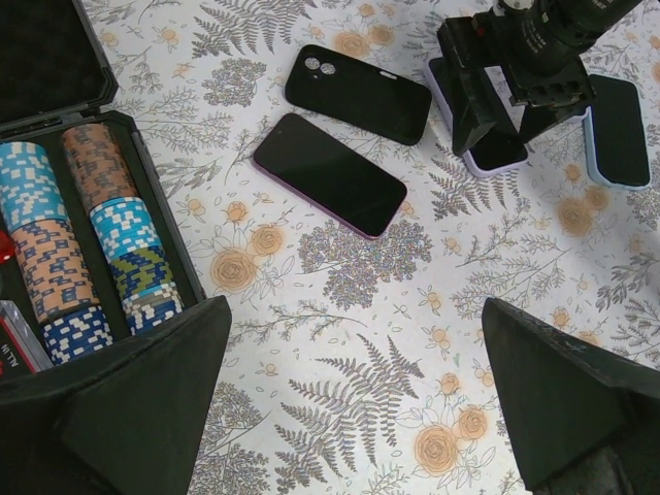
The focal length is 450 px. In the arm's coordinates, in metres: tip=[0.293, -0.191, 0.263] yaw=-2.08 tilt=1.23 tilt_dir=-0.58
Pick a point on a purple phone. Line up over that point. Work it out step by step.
Purple phone: at (310, 162)
Going straight down, the gripper lands at: (294, 372)
Offset right in the picture ≈ 0.005 m
Offset up in the picture ≈ 0.199 m
Picture right, in the arm's axes = (cos(yaw), sin(yaw)) = (cos(-2.08), sin(-2.08)) = (-0.487, -0.873)
Picture up, in the arm's axes = (-sin(yaw), cos(yaw)) = (0.873, -0.487)
Move = offset right · picture right + offset up · picture up = 0.005 · (-0.487, -0.873) + 0.199 · (0.873, -0.487) = (0.171, -0.101) m
Target = tip + move = (0.293, -0.191) + (0.171, -0.101) = (0.464, -0.292) m
Length of the move = √(0.171² + (-0.101)²) = 0.199 m
Lined up before the move (within 0.02 m)? 0.199 ≥ 0.02, so no
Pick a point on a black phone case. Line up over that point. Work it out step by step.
Black phone case: at (362, 95)
Going straight down, the gripper lands at: (294, 372)
Offset right in the picture ≈ 0.056 m
Offset up in the picture ≈ 0.288 m
Picture right, in the arm's axes = (cos(yaw), sin(yaw)) = (cos(-2.08), sin(-2.08)) = (-0.487, -0.873)
Picture up, in the arm's axes = (-sin(yaw), cos(yaw)) = (0.873, -0.487)
Move = offset right · picture right + offset up · picture up = 0.056 · (-0.487, -0.873) + 0.288 · (0.873, -0.487) = (0.224, -0.189) m
Target = tip + move = (0.293, -0.191) + (0.224, -0.189) = (0.517, -0.380) m
Length of the move = √(0.224² + (-0.189)²) = 0.293 m
Lined up before the move (within 0.02 m)? 0.293 ≥ 0.02, so no
